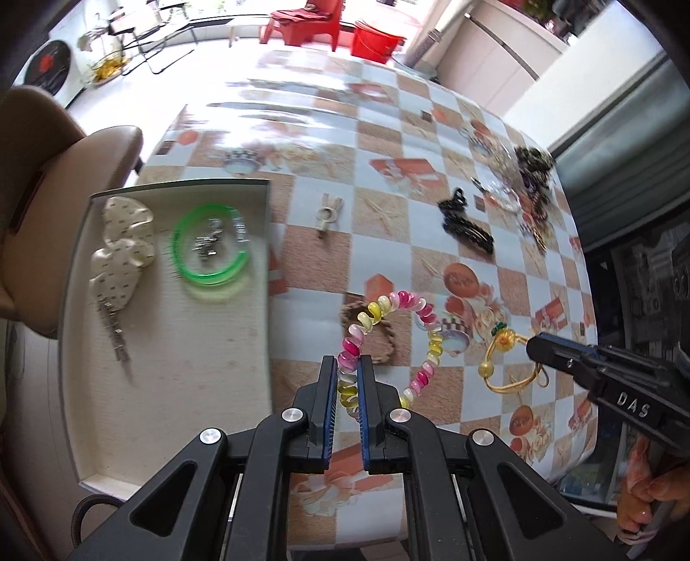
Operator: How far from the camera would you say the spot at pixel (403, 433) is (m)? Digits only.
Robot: 0.07
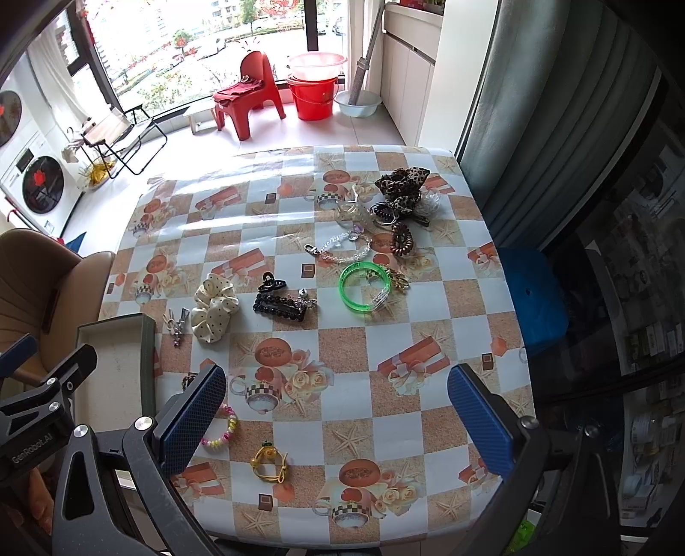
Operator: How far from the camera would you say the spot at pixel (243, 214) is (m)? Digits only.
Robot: 0.47
